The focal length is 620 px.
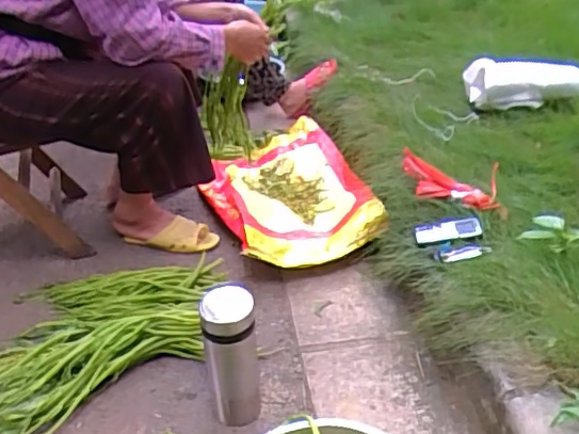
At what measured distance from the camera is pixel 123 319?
118.7cm

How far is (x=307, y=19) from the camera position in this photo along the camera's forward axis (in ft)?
7.408

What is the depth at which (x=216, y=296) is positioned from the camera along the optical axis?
3.124ft

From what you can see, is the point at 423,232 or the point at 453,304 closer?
the point at 453,304

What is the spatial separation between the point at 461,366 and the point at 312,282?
41.9cm

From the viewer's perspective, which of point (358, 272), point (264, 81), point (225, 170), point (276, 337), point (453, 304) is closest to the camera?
point (453, 304)

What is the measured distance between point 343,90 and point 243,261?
74.8 cm

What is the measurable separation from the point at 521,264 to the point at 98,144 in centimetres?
83.7

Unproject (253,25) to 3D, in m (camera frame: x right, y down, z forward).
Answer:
(-0.079, -0.415, 1.349)

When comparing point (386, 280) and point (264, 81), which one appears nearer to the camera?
point (386, 280)

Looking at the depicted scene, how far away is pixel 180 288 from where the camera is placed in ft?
4.147

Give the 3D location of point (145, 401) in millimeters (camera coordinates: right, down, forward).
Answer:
(-253, 324, 1090)

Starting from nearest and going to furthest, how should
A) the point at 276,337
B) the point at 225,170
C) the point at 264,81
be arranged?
the point at 276,337 < the point at 225,170 < the point at 264,81

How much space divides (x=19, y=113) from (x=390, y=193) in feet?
2.501

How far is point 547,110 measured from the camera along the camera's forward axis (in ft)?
5.660

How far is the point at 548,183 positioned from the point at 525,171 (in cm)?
6.1

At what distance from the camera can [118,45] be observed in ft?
3.803

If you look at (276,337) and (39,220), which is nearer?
(276,337)

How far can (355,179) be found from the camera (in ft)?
5.282

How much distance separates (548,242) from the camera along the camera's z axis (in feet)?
3.789

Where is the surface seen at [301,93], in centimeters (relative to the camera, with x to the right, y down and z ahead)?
(3.7, -38.9, 196.2)

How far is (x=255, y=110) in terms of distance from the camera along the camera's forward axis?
210.8cm

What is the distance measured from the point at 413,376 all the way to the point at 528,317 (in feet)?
0.770
